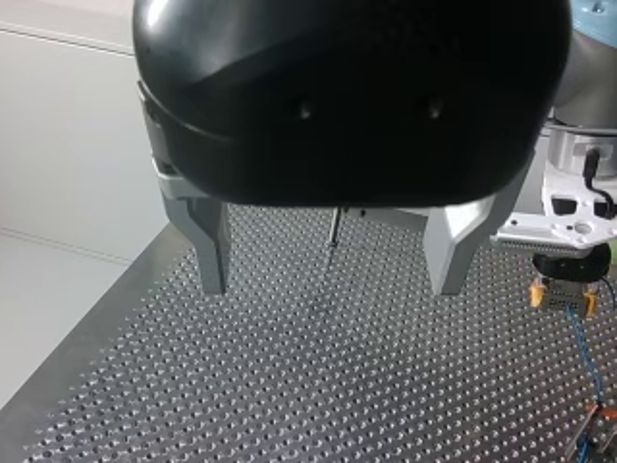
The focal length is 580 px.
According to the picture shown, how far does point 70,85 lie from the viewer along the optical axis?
1596mm

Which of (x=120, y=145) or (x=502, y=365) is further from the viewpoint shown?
(x=120, y=145)

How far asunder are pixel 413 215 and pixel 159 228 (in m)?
0.982

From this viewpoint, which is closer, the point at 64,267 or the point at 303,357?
the point at 303,357

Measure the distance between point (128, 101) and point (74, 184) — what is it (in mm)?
356

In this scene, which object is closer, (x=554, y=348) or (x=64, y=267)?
(x=554, y=348)

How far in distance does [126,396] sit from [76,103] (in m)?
1.225

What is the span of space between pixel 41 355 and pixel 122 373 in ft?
3.378

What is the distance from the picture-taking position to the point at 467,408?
666mm

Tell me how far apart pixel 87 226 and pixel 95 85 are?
0.474 meters

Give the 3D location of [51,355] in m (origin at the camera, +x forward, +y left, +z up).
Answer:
(0.643, 0.287, -0.139)

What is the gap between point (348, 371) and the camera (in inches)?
27.06

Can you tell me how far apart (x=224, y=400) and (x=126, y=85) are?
1.162m

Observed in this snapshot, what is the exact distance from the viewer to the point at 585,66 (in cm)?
52.9

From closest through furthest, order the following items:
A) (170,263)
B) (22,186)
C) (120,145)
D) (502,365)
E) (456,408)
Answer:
(456,408), (502,365), (170,263), (120,145), (22,186)

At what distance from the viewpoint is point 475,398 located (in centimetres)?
67.9

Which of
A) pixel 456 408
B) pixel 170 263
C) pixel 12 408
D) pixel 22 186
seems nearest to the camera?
pixel 12 408

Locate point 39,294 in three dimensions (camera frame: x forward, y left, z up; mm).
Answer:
(1722, 802, -187)

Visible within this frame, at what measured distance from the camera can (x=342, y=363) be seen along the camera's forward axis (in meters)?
0.696

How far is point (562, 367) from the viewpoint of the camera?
0.746 metres

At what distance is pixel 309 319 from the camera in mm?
757

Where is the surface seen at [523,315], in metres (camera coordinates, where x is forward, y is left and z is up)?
(0.828, -0.300, -0.117)

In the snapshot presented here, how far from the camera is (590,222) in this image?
1.861 feet
